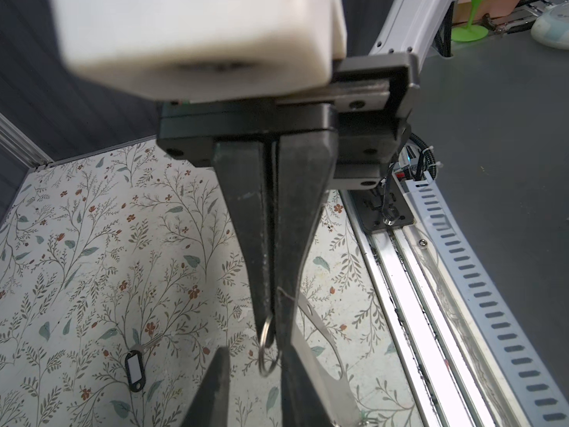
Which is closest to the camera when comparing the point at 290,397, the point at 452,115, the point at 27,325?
the point at 290,397

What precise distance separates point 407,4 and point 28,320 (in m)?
0.656

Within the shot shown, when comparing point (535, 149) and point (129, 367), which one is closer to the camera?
point (129, 367)

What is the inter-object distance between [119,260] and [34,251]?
205mm

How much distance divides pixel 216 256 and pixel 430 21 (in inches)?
14.52

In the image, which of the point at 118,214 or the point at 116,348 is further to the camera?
the point at 118,214

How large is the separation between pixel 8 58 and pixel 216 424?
0.761 m

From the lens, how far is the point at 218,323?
1.158 ft

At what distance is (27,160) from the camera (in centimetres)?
61.5

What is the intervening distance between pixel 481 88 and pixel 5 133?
1.041m

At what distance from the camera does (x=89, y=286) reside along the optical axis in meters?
0.404

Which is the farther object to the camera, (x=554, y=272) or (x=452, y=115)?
(x=452, y=115)

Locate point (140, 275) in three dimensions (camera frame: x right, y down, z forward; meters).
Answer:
(-0.238, 0.095, 0.405)

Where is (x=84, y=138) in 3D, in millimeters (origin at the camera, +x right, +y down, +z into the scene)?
(-534, -187, 636)

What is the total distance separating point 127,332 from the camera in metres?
0.359

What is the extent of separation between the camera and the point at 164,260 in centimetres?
41.4

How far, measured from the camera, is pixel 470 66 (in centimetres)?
56.4

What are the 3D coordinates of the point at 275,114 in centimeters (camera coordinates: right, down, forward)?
(-0.4, -3.4, 9.5)

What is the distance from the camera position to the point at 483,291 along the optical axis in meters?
0.344

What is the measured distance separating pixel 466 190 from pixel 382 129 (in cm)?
37.8

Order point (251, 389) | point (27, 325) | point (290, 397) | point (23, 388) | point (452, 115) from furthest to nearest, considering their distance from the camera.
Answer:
point (452, 115) > point (27, 325) > point (23, 388) > point (251, 389) > point (290, 397)

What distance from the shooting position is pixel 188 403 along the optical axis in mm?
308

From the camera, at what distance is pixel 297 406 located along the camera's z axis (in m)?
0.068
